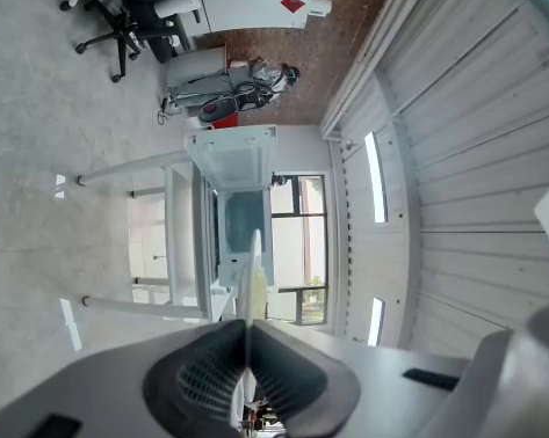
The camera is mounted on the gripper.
Is distance camera to the point at (363,150) smaller than 500 centimetres? -> yes
How far is the point at (171,129) from me, looking through this camera? Answer in centimetres. A rough figure will do. Don't use digits. -> one hundred sixty-five centimetres
camera to the point at (293,123) distance pls
Answer in centimetres. A rough figure will do. Don't use digits. -> three hundred sixty-nine centimetres
Which of these is closer to the viewer: the point at (273,80) or the point at (330,322)? -> the point at (273,80)
I'd like the distance from the camera to the point at (210,90). Answer in centimetres. A rough figure will do. Don't use digits. -> one hundred forty-three centimetres
